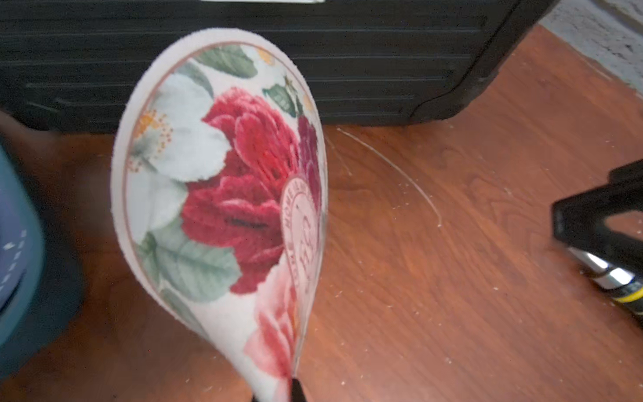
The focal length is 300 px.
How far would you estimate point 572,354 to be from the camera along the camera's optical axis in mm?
237

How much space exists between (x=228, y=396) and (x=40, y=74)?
224 millimetres

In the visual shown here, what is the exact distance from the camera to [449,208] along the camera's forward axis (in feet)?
0.867

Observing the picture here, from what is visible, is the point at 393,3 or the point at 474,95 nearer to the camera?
the point at 393,3

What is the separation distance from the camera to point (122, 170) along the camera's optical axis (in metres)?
0.081

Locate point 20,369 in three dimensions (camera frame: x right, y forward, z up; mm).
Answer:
(-200, 164, -105)

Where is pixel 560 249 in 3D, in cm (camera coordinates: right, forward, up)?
(18.9, 26.7, -3.7)

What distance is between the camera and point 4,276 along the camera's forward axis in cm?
17.6

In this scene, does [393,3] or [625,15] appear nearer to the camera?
[393,3]

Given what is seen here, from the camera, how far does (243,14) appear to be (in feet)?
0.515

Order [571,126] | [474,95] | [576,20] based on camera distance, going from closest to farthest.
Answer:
[474,95], [571,126], [576,20]

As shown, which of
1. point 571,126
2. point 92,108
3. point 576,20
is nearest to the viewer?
point 92,108

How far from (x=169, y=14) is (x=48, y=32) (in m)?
0.067

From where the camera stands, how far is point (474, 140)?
11.60 inches

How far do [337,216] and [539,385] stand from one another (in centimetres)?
17.9

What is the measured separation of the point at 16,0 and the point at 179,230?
5.98 inches

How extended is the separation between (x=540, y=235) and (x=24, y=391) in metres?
0.396

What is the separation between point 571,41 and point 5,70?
0.503 meters

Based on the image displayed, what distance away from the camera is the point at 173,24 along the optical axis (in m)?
0.153

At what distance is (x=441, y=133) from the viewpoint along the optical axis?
0.292 metres

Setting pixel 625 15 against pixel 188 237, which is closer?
pixel 188 237

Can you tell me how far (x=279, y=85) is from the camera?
0.126 meters

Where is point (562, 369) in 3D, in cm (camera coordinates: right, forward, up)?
(17.0, 23.2, -11.3)
